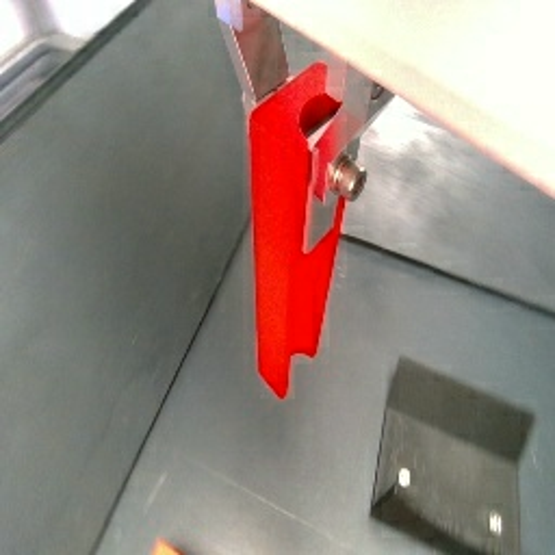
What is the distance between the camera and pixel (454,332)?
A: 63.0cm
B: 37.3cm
B
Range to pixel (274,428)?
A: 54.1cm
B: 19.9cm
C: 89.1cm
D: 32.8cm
D
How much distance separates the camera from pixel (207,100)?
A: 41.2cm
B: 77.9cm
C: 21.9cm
A
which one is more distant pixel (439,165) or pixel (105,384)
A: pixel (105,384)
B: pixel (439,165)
B
